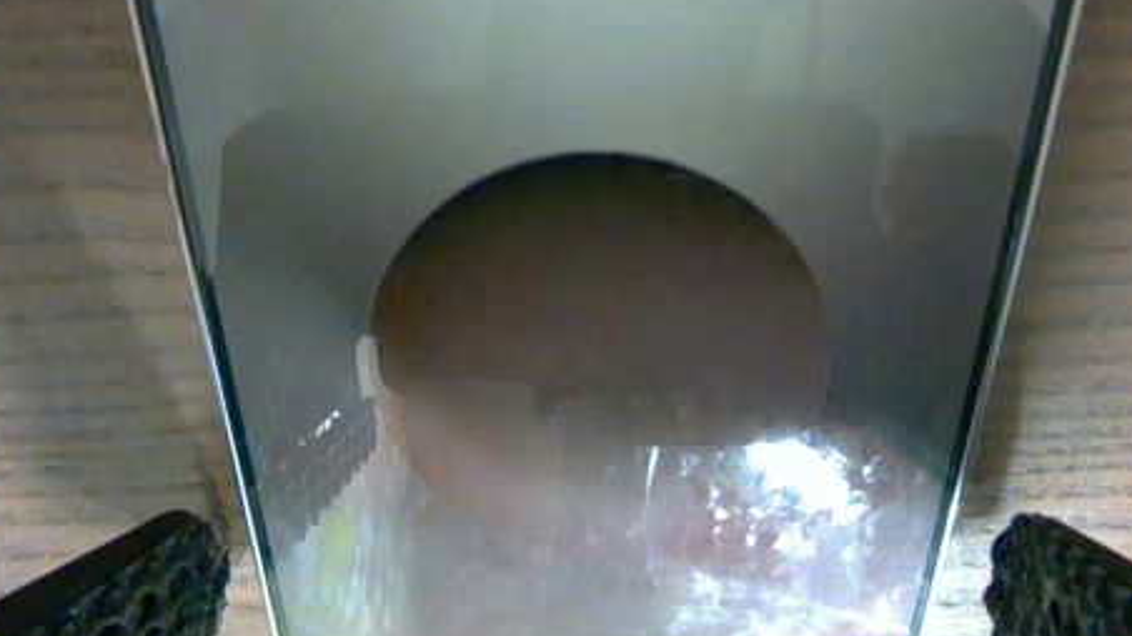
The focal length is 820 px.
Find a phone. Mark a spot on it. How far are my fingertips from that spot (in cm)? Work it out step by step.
Where the fingertips would meet: at (603, 564), depth ≈ 9.5 cm
Phone: at (609, 83), depth ≈ 7.4 cm
Ahead = object depth - fingertip depth = 7.4 - 9.5 = -2.1 cm
Right of the fingertips ≈ 0.1 cm
Down from the fingertips ≈ -5.1 cm
Total distance = √(ahead² + right² + down²) = √((-2.1)² + 0.1² + (-5.1)²) = 5.5 cm
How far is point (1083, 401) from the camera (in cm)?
9.5
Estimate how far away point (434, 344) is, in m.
0.087
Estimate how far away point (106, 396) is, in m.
0.091
